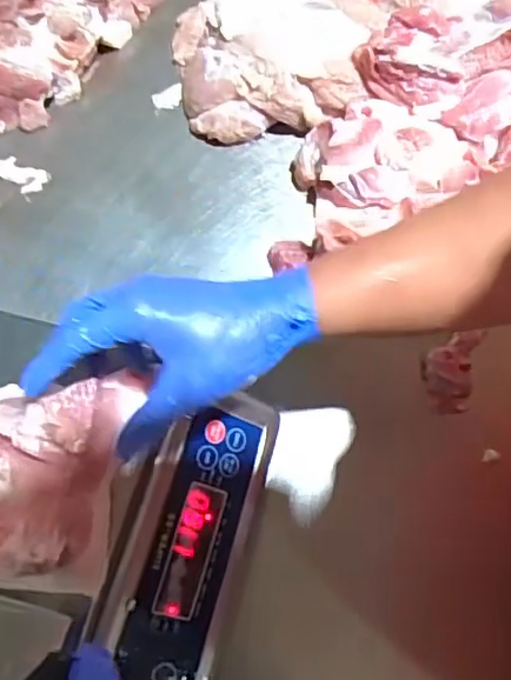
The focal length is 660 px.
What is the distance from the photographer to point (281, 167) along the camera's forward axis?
646mm

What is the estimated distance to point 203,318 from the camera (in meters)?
0.38

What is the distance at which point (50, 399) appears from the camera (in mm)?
393

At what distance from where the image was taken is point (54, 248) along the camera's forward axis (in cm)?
64.3

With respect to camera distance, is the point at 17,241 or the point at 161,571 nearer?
the point at 161,571

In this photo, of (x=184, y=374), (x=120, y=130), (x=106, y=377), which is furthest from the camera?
(x=120, y=130)

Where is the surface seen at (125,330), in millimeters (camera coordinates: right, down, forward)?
(-73, -6, 380)

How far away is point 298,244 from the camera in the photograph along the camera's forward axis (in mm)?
602

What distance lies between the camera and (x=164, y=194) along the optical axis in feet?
2.12

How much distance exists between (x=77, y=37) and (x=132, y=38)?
0.215 feet

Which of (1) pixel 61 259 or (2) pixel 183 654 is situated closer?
(2) pixel 183 654

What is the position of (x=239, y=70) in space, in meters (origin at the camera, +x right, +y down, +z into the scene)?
(-0.016, -0.265, 0.627)

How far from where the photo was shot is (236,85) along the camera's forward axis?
62.6cm

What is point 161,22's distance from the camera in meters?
0.72

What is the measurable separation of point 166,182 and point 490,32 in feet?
1.15

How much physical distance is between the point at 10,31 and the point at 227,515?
1.691ft

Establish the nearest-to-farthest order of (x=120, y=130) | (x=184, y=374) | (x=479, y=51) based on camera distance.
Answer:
(x=184, y=374), (x=479, y=51), (x=120, y=130)

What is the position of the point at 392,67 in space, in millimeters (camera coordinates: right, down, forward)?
(126, -251, 578)

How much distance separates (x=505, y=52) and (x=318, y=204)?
23.8cm

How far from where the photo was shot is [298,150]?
25.38 inches

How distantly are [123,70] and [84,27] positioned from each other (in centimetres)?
5.6

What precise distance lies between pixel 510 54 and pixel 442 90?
0.08 m

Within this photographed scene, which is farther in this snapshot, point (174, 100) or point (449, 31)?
point (174, 100)
